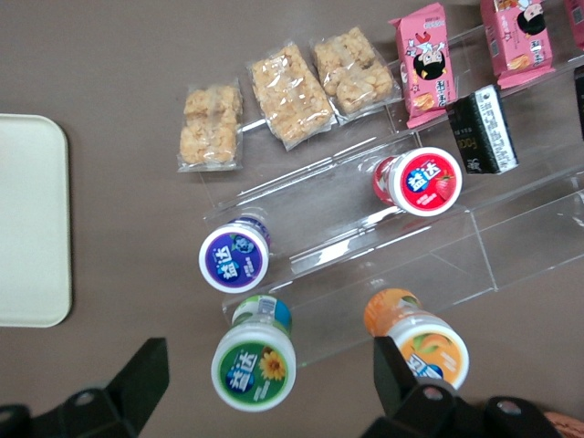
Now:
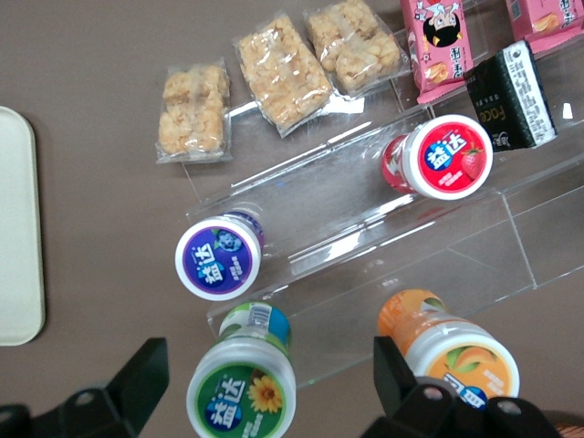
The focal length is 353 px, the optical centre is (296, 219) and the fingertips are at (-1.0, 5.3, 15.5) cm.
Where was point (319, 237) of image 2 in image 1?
[317, 241]
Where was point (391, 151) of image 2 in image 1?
[381, 170]
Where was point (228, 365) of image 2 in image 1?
[244, 343]
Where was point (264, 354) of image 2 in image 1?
[272, 335]
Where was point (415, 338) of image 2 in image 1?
[391, 327]
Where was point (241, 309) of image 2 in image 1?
[251, 301]
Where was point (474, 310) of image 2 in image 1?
[444, 307]
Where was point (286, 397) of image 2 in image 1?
[288, 369]
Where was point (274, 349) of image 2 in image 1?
[279, 332]
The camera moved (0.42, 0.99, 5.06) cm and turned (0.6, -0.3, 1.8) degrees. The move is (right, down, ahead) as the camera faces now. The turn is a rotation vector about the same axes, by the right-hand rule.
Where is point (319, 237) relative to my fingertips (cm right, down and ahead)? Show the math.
In image 1: (317, 241)
Lens distortion: small
Without the rotation = (317, 241) rotated by (-0.6, 0.3, -1.8) degrees = (320, 244)
Disparity in y = 244 - 237 = 7 px, too small to triangulate
Depth ≈ 39.4 cm
Right of the camera = (x - centre x) · depth / focal length = (319 - 296) · 39.4 / 353 = 2.6 cm
Down from the camera = (y - centre y) · depth / focal length = (237 - 219) · 39.4 / 353 = 2.0 cm
From the fingertips = (right, down, depth) - fingertips = (2.6, 2.0, 39.4) - (-1.0, 5.3, 15.5) = (3.6, -3.3, 23.9) cm
Between the fingers? no
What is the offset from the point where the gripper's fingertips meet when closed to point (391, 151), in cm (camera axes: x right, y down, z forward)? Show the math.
In image 1: (381, 170)
Lens distortion: small
Without the rotation = (381, 170) rotated by (-0.6, 0.3, -1.8) degrees = (381, 171)
Disparity in y = 171 - 151 = 20 px
Pixels from centre = 171 - 219 = -48 px
Depth = (focal length · move down - pixels from centre · move ahead) / disparity = (353 · 0.99 - (-48) · 5.06) / 20 = (349.47 - (-242.88)) / 20 = 592.35 / 20 = 29.6 cm
Right of the camera = (x - centre x) · depth / focal length = (391 - 296) · 29.6 / 353 = 8.0 cm
Down from the camera = (y - centre y) · depth / focal length = (151 - 219) · 29.6 / 353 = -5.7 cm
From the fingertips = (right, down, depth) - fingertips = (8.0, -5.7, 29.6) - (-1.0, 5.3, 15.5) = (9.0, -11.0, 14.1) cm
Between the fingers? no
